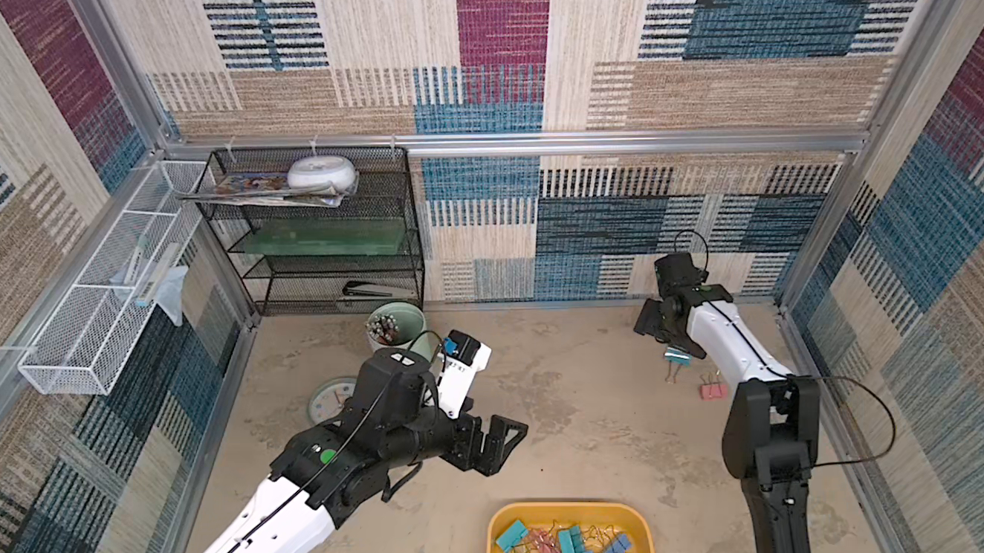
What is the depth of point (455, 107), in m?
0.93
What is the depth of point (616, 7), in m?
0.81
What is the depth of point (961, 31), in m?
0.80
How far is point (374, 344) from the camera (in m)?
0.97
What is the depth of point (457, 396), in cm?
62.7
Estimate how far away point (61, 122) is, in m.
0.75
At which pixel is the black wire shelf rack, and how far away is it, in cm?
(309, 230), 101.1 cm
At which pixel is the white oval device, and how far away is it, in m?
(315, 173), 0.905 m
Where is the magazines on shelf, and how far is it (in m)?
(232, 187), 0.927 m
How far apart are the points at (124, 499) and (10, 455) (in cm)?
21.6
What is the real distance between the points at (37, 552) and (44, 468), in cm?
10.3
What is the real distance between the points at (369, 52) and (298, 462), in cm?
65.5
